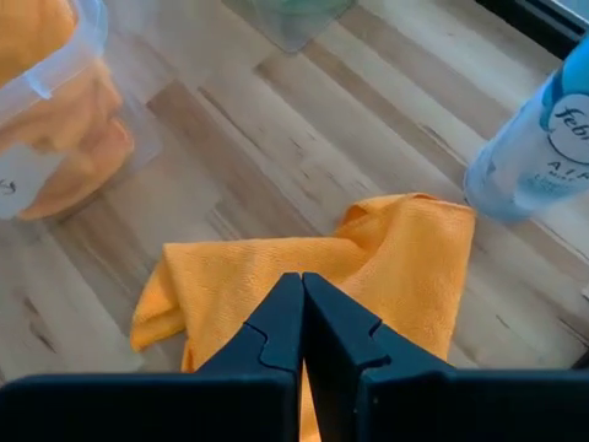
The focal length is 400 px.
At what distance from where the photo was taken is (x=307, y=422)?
25.0 cm

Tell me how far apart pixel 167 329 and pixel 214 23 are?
11.02 inches

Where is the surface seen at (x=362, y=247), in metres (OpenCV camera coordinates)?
(0.048, 0.019, 0.291)

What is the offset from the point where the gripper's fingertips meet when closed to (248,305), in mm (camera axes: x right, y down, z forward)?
(-35, 39, 164)

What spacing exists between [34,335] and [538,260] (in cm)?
38.5

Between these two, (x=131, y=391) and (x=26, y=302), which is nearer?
(x=131, y=391)

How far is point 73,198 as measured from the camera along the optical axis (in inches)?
11.99

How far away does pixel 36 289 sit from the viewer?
30.9 centimetres

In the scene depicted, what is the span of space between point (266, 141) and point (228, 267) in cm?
11.3

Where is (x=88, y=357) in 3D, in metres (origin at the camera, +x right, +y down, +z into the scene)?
(-0.158, 0.105, 0.293)

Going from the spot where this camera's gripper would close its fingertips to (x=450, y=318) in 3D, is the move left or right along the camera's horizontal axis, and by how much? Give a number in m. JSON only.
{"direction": "right", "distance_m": 0.103}

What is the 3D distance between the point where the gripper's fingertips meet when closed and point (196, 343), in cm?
19.5

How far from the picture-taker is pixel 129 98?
13.93 inches

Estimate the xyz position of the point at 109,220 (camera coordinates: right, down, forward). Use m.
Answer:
(-0.155, 0.000, 0.322)

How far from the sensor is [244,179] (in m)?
0.326

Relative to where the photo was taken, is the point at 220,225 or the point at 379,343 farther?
the point at 220,225

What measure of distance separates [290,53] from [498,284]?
25.4cm

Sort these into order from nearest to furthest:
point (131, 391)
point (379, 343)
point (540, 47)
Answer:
point (131, 391) → point (379, 343) → point (540, 47)

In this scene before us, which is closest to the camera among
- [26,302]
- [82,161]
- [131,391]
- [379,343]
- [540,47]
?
[131,391]

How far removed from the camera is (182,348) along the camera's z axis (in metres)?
0.291

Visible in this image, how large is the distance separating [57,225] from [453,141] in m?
0.334

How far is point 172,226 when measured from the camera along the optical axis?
318 millimetres

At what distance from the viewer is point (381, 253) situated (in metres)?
0.278

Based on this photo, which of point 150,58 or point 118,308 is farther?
point 150,58

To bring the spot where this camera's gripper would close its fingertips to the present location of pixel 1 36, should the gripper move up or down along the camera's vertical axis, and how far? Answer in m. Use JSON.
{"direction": "up", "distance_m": 0.121}

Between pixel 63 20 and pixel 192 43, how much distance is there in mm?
160

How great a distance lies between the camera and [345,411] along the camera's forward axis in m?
0.069
